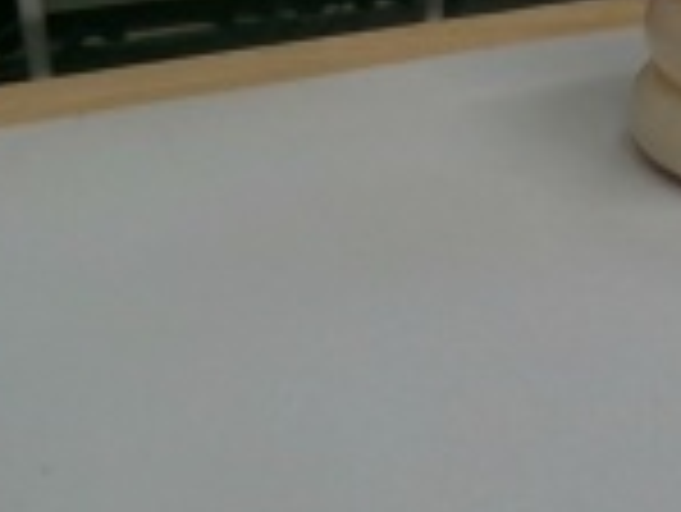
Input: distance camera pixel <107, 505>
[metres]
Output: 0.23
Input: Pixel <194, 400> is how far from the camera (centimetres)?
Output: 26
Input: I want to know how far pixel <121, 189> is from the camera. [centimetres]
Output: 36
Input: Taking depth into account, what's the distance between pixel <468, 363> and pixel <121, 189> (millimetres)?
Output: 154
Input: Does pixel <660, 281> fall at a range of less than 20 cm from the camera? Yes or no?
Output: No.
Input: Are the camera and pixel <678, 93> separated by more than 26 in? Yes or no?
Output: No.
